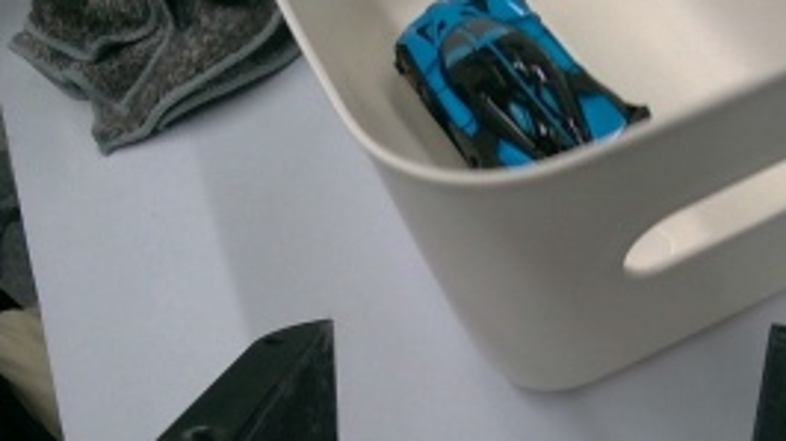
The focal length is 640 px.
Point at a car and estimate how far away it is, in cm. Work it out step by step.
Pixel: (509, 78)
Endpoints: (457, 150), (555, 40)
Size in pixels = √((555 − 457)² + (150 − 40)²) = 147 px
Real size ≈ 6.9 cm
Depth = focal length × real size ÷ size in pixels = 640 × 6.9 ÷ 147 = 30.0 cm
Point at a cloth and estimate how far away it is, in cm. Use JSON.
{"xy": [137, 34], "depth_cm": 35.0}
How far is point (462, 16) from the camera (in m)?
0.314
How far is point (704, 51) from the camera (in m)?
0.310
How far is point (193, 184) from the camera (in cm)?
33.5
